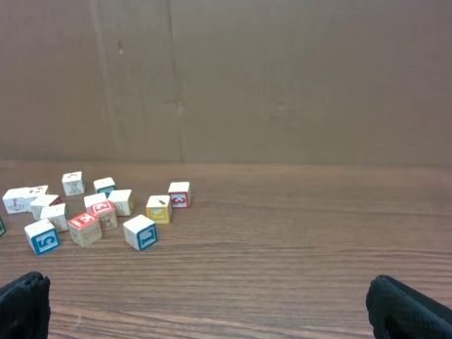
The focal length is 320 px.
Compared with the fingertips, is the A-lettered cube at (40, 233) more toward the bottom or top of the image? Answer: Top.
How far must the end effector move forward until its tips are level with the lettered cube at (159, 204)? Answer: 314 mm.
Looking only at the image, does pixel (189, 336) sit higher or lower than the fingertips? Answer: Lower.
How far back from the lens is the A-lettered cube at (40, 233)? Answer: 399 mm.
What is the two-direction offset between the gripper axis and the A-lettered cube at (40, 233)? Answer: Left 226 mm and down 162 mm.
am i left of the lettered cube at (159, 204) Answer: No.
